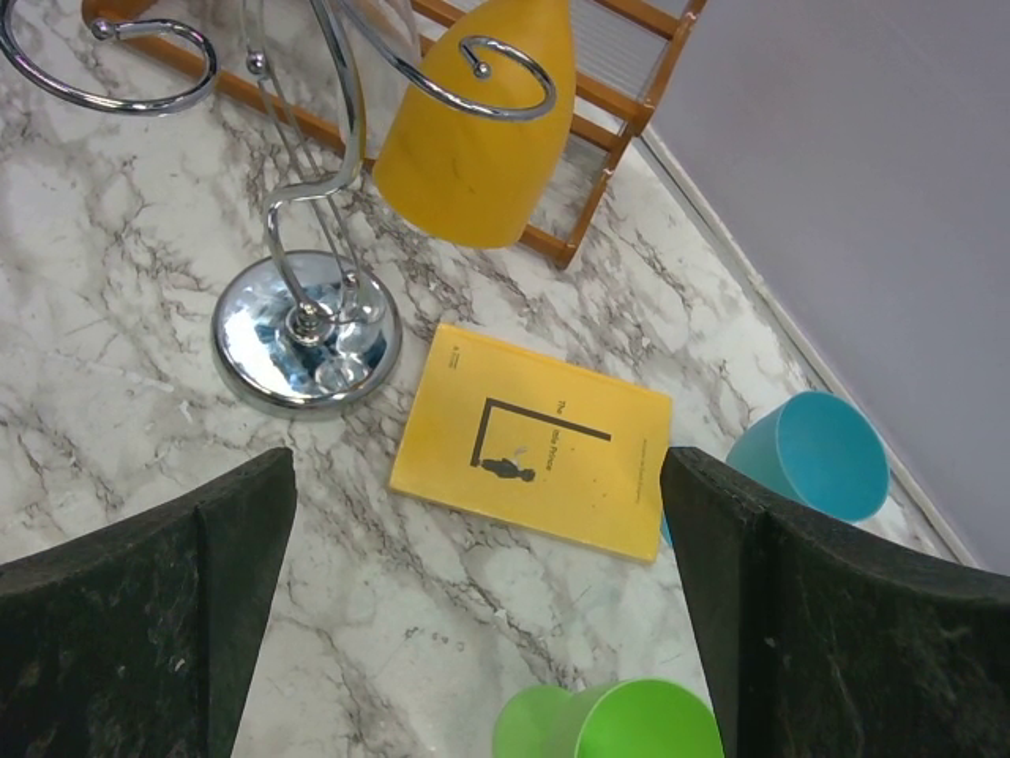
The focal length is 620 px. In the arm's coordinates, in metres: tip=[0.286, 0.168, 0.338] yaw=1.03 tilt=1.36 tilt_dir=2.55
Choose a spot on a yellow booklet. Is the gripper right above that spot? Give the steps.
Yellow booklet: at (524, 438)
Spot straight below the gripper: (371, 614)
Error right in the image ≈ 0.108 m
Error up in the image ≈ 0.133 m
Image right, in the arm's axes = (cos(yaw), sin(yaw)) = (cos(1.03), sin(1.03)) = (0.515, 0.857)
Image up, in the arm's axes = (-sin(yaw), cos(yaw)) = (-0.857, 0.515)
Move = error right · image right + error up · image up = 0.108 · (0.515, 0.857) + 0.133 · (-0.857, 0.515) = (-0.058, 0.161) m
Target = tip + move = (0.286, 0.168) + (-0.058, 0.161) = (0.228, 0.329) m
Length of the move = √((-0.058)² + 0.161²) = 0.171 m
Lined up (within 0.02 m)? 0.171 ≥ 0.02, so no
